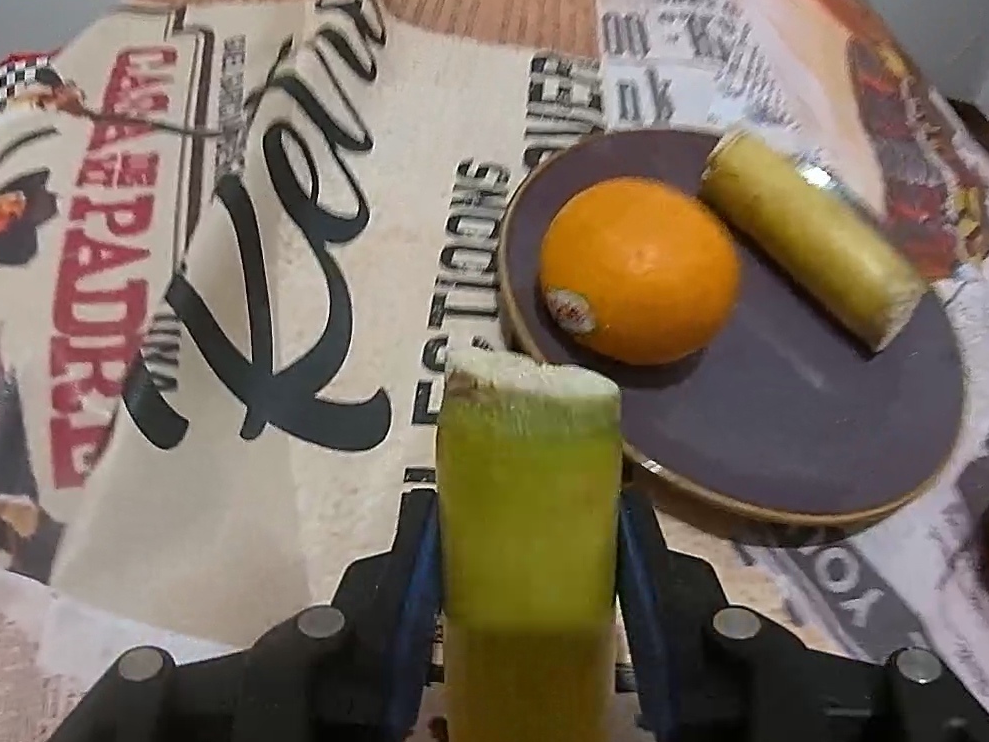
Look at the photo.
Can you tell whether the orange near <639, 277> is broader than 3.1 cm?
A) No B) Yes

B

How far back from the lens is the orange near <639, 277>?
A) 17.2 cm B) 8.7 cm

A

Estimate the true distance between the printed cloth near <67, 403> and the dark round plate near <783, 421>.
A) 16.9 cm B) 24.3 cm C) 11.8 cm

B

